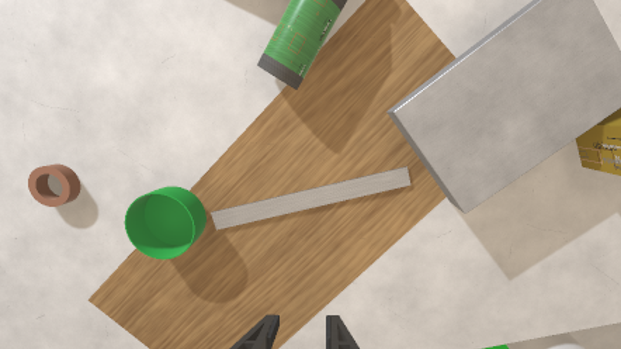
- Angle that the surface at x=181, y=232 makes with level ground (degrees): 0
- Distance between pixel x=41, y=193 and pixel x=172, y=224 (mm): 156
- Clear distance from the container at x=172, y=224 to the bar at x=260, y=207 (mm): 8
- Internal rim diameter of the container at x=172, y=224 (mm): 79
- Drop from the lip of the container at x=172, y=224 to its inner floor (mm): 40
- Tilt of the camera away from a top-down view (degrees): 11
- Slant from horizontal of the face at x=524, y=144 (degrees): 0
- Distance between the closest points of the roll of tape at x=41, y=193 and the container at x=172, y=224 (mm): 81
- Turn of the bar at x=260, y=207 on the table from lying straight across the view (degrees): 14
